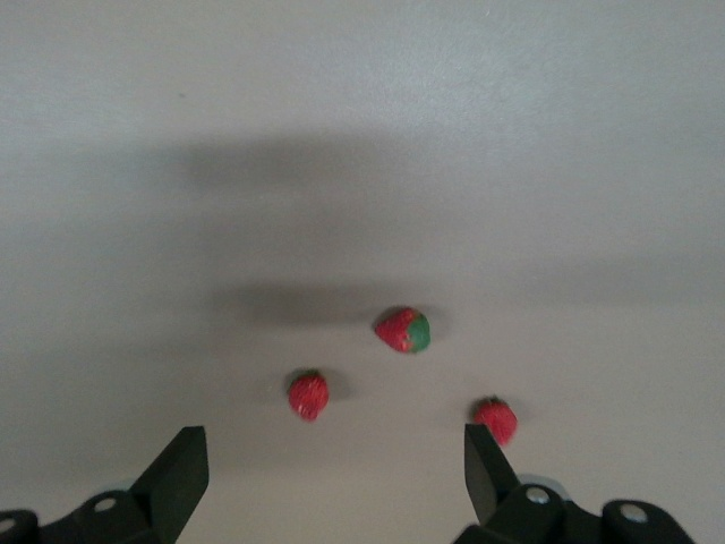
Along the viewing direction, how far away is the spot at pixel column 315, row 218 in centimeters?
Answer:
30
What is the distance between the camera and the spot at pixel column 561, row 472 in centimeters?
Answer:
36
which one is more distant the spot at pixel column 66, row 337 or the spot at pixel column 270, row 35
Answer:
spot at pixel column 66, row 337
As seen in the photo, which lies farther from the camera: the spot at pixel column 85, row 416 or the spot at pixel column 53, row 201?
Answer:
spot at pixel column 85, row 416
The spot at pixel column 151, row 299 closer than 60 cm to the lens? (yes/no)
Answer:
yes
